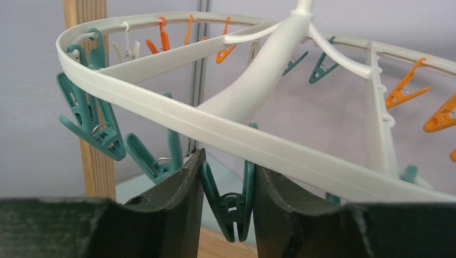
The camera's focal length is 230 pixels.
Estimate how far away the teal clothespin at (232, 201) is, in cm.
11.8
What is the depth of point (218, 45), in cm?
23.8
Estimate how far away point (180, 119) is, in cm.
11.2
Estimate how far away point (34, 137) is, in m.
0.515
